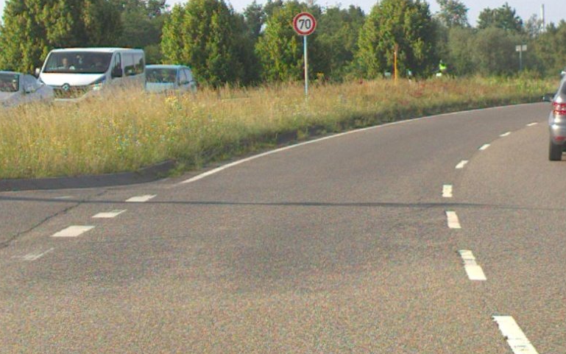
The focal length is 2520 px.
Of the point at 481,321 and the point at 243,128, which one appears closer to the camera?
the point at 481,321

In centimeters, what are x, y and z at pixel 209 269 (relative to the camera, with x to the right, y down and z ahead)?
(-56, 70, 1907)

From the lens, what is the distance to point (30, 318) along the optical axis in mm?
15310

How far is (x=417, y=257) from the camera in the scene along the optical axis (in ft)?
66.9

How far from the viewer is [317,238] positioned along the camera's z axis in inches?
896

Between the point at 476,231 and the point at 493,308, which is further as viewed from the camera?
the point at 476,231

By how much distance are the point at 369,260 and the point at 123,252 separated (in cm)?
204

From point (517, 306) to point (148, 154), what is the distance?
18.1m

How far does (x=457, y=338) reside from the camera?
14453 mm

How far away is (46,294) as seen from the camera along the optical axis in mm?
16934

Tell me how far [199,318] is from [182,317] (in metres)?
0.10

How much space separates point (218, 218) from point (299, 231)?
1.96 m

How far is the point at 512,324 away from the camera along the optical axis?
50.0 feet

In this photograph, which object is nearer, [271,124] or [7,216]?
[7,216]

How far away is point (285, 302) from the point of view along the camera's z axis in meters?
16.4

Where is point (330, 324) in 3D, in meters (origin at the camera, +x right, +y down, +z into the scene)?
(0.29, 0.88, 15.15)

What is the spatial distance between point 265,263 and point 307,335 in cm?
523

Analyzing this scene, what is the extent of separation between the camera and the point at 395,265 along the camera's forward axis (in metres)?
19.7

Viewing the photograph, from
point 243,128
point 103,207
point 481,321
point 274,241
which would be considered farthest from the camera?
point 243,128

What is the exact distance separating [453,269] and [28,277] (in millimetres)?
3369

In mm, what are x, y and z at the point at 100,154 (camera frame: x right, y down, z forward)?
(-2378, -295, 32908)

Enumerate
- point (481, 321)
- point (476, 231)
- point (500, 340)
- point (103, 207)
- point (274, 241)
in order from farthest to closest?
1. point (103, 207)
2. point (476, 231)
3. point (274, 241)
4. point (481, 321)
5. point (500, 340)

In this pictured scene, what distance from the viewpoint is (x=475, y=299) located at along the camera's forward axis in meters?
16.8
